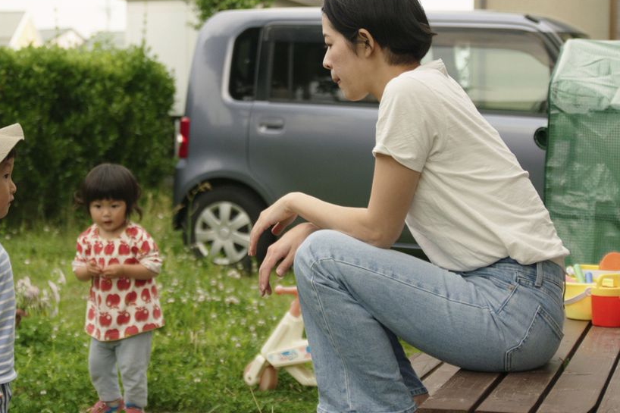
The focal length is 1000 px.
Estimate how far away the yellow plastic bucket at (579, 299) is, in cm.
345.7
